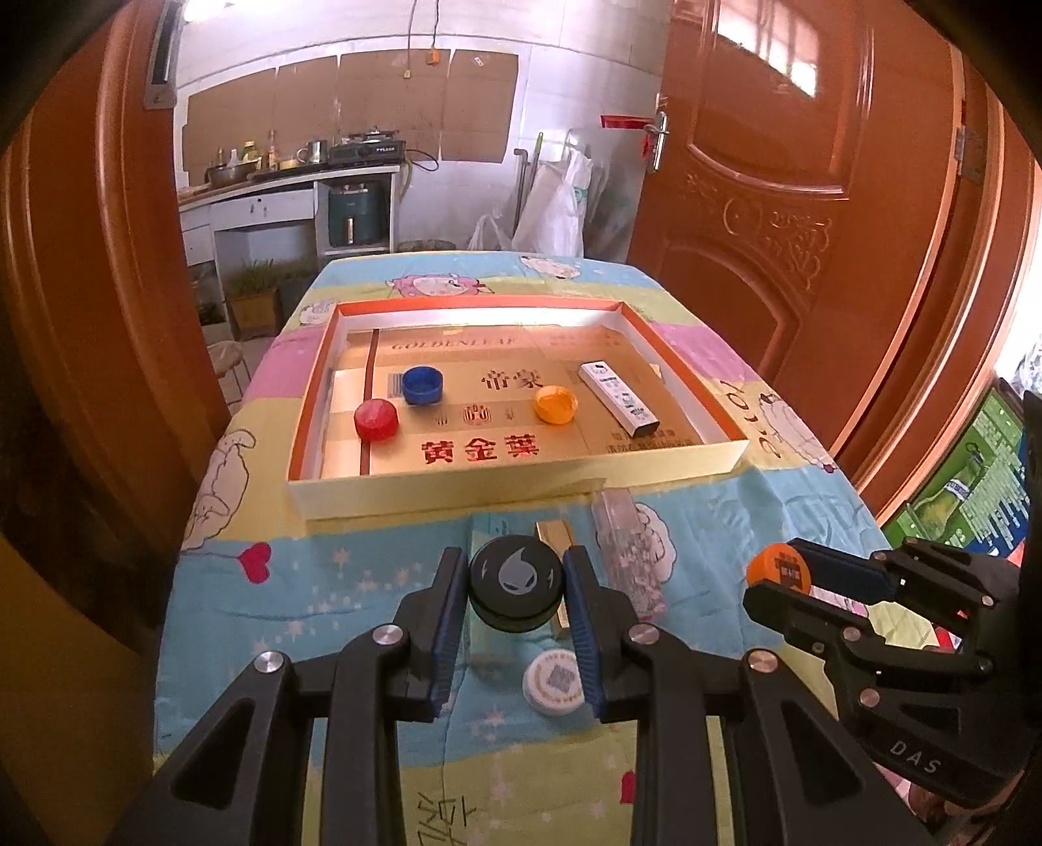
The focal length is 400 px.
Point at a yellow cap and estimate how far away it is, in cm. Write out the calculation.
Position in the image: (555, 403)
Edges: (534, 398), (576, 410)
Span in the image = √((576 - 534)² + (410 - 398)²) = 44 px
Real span ≈ 3.1 cm
Distance from the camera = focal length × real span / span in the image = 400 × 3.1 / 44 = 28.2 cm
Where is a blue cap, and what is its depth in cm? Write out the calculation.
Position in the image: (421, 383)
Edges: (401, 385), (443, 385)
Span in the image = 443 - 401 = 42 px
Real span ≈ 3.0 cm
Distance from the camera = focal length × real span / span in the image = 400 × 3.0 / 42 = 28.6 cm
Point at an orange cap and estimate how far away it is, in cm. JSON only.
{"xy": [779, 562], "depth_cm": 13.4}
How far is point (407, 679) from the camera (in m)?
0.07
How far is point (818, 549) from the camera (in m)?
0.13
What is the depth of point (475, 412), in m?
0.28
